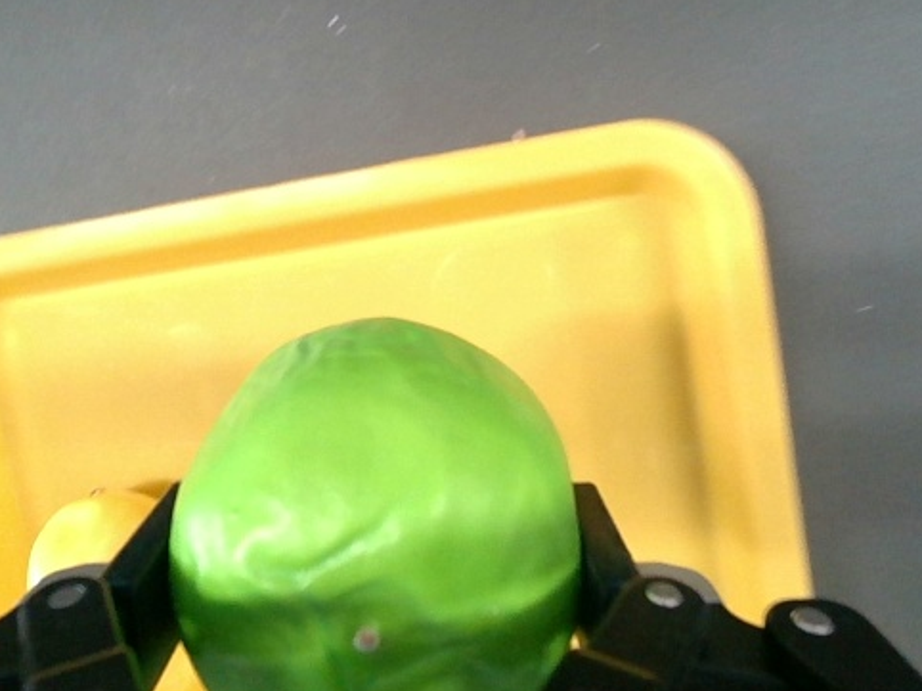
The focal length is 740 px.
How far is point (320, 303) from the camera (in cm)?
28.2
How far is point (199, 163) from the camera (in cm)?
28.6
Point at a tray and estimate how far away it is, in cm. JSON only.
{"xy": [58, 362], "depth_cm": 30.1}
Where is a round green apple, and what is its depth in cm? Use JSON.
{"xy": [377, 533], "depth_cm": 10.8}
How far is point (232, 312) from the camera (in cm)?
28.8
